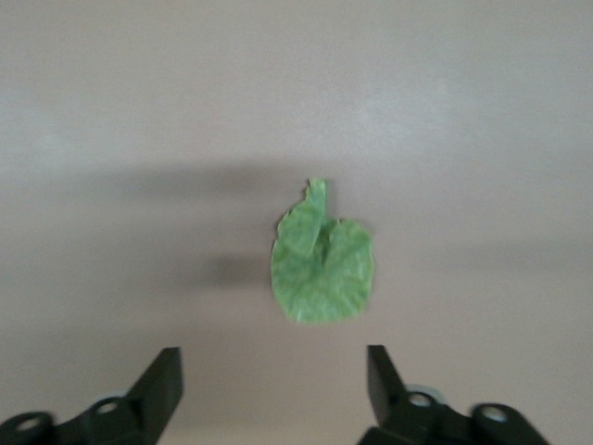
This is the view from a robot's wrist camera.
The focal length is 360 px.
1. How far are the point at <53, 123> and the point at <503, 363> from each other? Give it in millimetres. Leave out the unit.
518
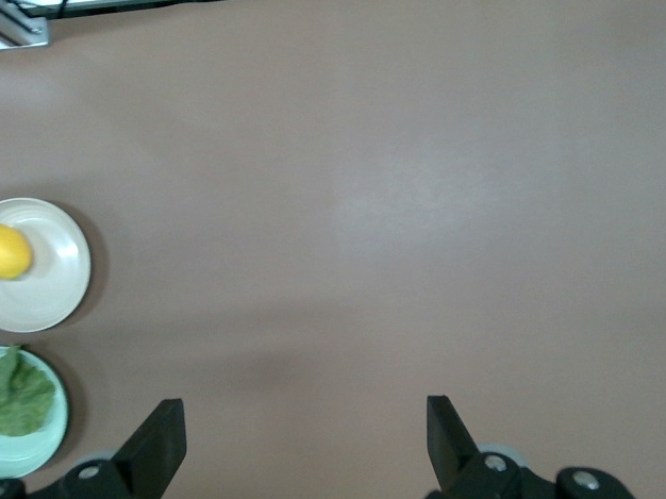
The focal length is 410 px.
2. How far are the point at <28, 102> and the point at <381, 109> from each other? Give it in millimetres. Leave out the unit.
534
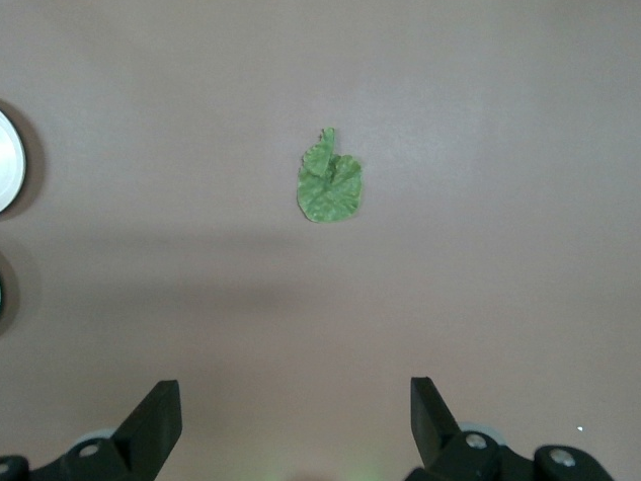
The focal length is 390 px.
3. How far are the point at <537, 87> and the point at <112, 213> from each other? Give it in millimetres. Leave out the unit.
698
